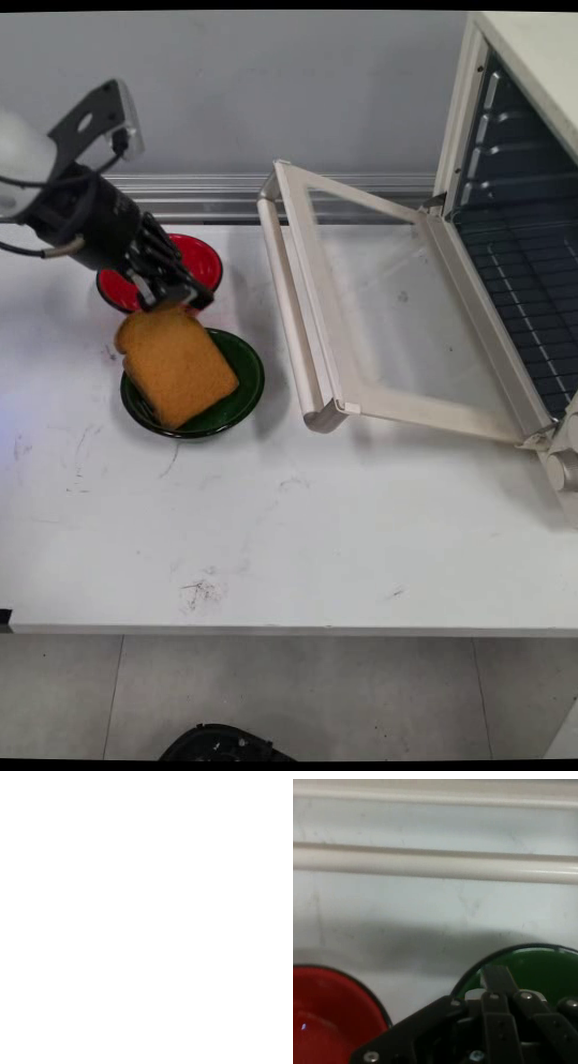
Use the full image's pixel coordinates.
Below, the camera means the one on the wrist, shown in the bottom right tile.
1. Give an estimate of the distance between pixel 454,978 and pixel 383,995. Give it in centimetres.
7.3 cm
2. When you look at this picture and think about how far things are from the camera, which would you say is nearer, pixel 577,1045 or pixel 383,995?
pixel 577,1045
3. What's the z-distance of pixel 454,978 from the camera (centimetres)?
36.0 cm
4. Check which of pixel 354,971 and pixel 570,1031 is farther from the camera.
pixel 354,971
5. Work out how far pixel 397,1027 is from the camera's viewpoint. Give it in centimetres.
11.6 cm
6. How far off is pixel 549,1023 from whoever took this picture (centimetres)?
11.1 cm
